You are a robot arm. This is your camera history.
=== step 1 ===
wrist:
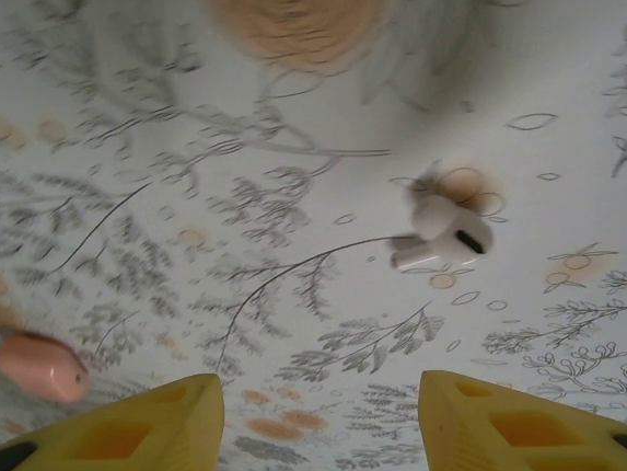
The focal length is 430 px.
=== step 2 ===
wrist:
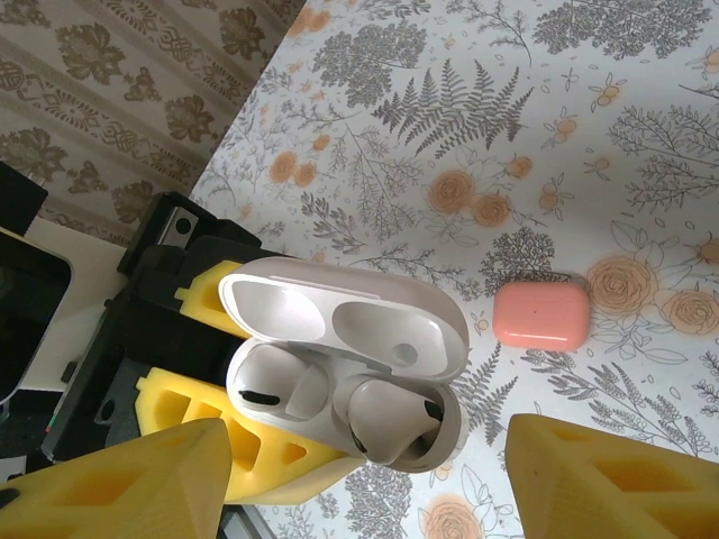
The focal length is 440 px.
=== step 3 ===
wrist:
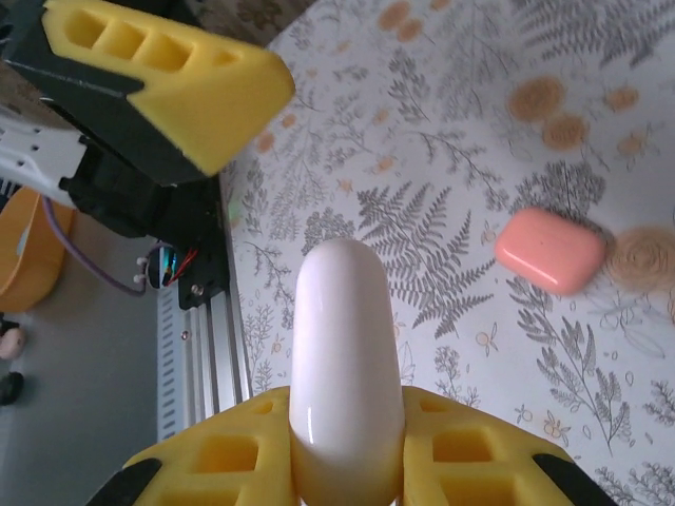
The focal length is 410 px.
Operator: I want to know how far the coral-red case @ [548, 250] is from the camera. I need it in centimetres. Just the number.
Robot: 24.8
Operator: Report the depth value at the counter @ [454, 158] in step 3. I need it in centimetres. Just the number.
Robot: 33.6
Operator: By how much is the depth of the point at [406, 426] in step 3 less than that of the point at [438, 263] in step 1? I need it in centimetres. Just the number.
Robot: 6.2
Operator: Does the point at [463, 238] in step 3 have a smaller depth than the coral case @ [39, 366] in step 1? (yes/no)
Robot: No.
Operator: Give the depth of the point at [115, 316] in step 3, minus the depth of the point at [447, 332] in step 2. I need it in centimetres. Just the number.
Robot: 45.8
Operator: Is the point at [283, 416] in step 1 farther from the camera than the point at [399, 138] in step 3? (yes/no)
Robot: No.
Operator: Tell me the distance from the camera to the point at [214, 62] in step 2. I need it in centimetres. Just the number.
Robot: 60.9
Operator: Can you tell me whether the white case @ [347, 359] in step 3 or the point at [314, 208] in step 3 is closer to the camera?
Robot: white case @ [347, 359] in step 3
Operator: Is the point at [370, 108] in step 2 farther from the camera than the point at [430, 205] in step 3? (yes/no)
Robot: Yes.
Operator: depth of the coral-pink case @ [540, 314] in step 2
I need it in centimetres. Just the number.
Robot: 27.9
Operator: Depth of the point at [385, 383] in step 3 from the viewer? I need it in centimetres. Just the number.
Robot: 7.4
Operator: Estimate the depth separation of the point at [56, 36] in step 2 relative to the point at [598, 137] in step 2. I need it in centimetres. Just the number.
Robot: 17.4
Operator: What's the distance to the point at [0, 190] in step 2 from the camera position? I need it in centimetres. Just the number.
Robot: 17.5
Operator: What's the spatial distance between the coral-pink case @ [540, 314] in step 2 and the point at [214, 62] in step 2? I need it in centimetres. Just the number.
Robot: 56.0
